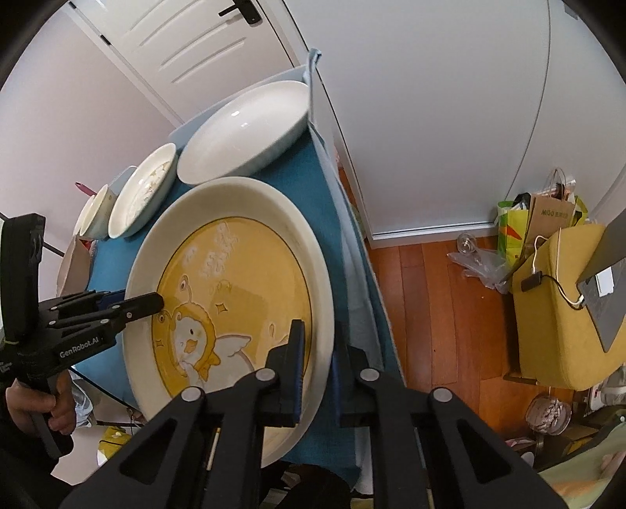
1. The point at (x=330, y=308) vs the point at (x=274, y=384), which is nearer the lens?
The point at (x=274, y=384)
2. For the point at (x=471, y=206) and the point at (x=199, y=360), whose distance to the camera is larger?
The point at (x=471, y=206)
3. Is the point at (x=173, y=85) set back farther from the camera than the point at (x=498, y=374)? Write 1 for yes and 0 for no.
1
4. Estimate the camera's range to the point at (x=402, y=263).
Approximately 89.4 centimeters
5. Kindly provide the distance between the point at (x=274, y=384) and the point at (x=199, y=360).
Approximately 11.2 centimeters
